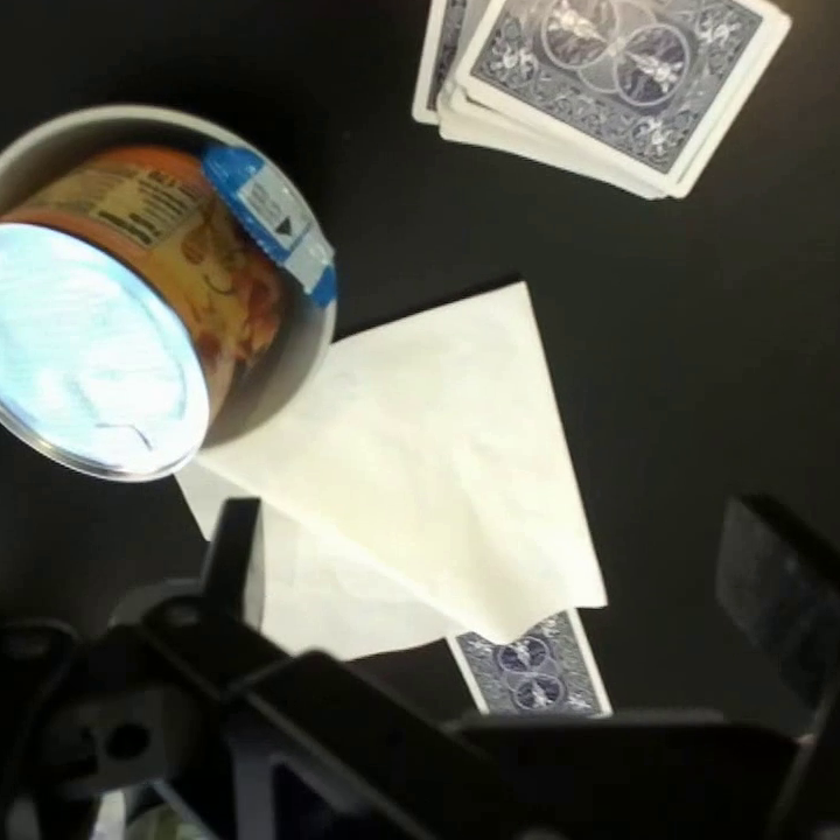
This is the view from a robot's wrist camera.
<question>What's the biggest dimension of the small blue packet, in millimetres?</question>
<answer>Looks like 50 mm.</answer>
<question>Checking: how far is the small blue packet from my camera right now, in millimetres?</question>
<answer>224 mm.</answer>
